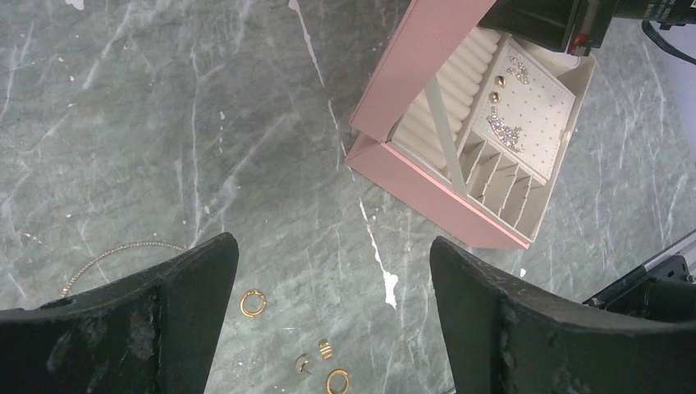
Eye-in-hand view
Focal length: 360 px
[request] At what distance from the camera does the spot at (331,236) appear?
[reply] 33.3 cm
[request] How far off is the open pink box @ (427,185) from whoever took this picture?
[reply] 29.7 cm
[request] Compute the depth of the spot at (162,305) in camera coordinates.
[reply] 8.9 cm
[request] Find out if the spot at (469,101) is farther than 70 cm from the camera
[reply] No
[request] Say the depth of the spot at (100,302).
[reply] 7.6 cm
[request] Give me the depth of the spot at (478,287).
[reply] 9.4 cm
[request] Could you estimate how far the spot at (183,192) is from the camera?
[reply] 28.9 cm
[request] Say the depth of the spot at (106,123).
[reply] 27.4 cm
